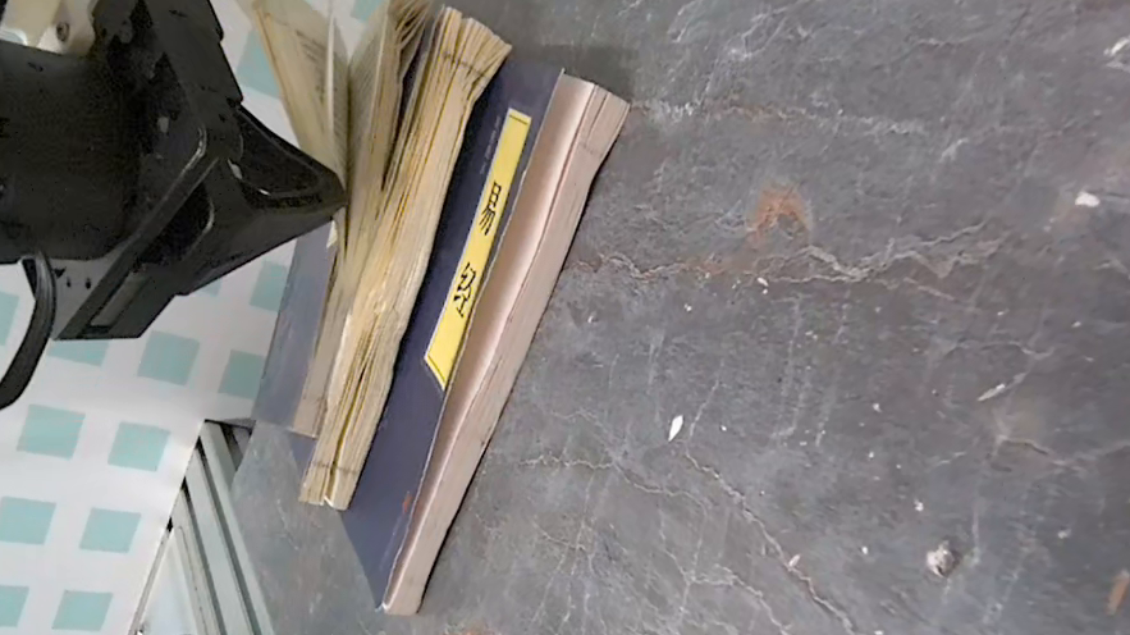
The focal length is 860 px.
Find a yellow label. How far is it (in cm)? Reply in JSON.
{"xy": [517, 124], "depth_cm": 29.3}
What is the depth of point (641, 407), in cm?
24.4
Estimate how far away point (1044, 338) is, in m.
0.161
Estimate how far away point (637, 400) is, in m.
0.246
